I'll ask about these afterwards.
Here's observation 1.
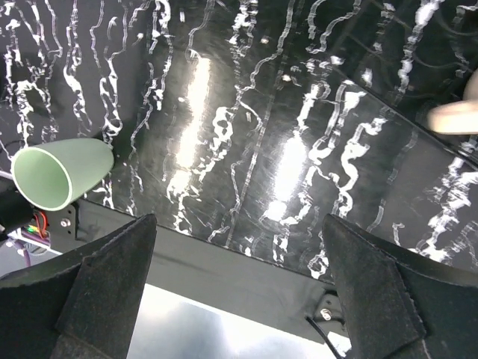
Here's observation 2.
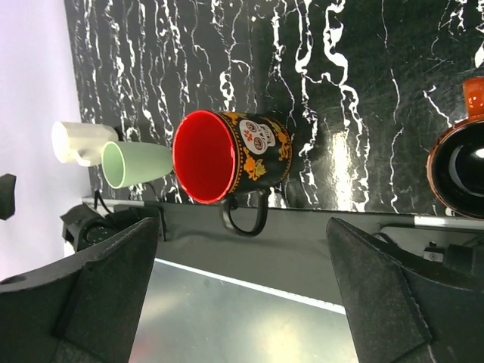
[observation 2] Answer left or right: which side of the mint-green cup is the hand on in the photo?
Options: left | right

right

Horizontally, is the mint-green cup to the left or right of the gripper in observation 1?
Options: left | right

left

